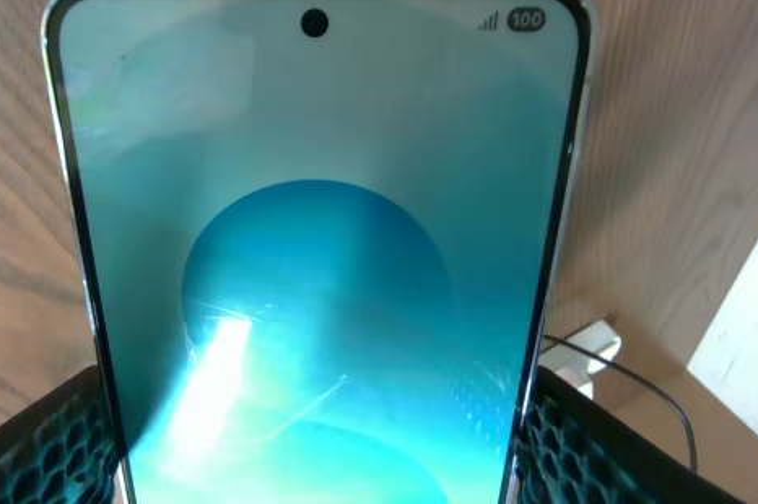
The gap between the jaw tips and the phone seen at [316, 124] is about 51 mm.
